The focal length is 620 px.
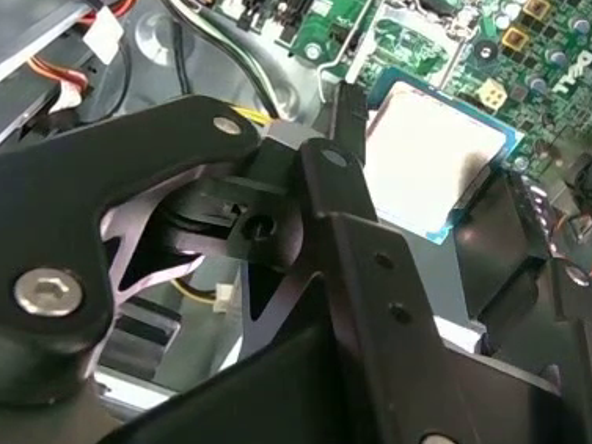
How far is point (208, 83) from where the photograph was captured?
0.343 metres

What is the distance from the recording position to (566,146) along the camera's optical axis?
0.328 metres

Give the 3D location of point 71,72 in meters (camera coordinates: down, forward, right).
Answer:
(-0.064, 0.276, -0.095)

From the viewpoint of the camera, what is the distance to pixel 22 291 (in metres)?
0.069

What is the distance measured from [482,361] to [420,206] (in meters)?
0.069

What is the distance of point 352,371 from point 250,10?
24.8 cm

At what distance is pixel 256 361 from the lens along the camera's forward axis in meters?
0.076

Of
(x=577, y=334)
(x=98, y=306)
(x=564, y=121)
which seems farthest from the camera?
(x=564, y=121)

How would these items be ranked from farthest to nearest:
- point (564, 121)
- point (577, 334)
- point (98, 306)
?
point (564, 121) → point (577, 334) → point (98, 306)

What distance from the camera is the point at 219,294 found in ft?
1.024

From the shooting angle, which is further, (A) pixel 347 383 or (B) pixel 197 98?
(B) pixel 197 98

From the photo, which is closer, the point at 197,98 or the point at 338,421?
the point at 338,421

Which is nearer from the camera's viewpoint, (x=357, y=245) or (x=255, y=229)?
(x=357, y=245)

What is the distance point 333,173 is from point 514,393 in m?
0.047

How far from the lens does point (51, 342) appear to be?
2.59 inches

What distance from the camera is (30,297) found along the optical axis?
69 mm

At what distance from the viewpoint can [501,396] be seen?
8.5 centimetres

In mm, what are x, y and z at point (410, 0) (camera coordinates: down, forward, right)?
(-106, 290, 55)

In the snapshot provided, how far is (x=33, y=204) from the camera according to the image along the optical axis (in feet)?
0.260

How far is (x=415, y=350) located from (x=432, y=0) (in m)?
0.254

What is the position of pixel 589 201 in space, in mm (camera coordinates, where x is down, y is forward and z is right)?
(-9, 268, 133)

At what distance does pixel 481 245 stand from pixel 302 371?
7.9 centimetres

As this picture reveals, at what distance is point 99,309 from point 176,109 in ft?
0.154
